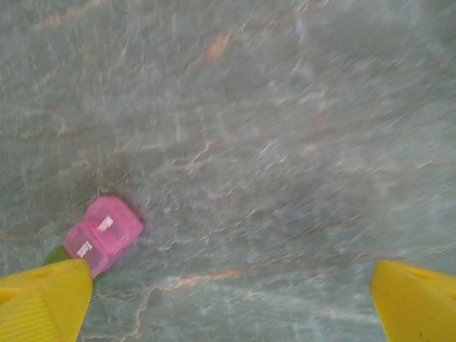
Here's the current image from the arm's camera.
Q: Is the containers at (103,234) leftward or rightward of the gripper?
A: left
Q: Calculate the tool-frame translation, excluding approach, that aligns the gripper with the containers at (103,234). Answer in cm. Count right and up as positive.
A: -9.7, -6.4
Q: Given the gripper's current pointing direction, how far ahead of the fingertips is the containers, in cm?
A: 9.9
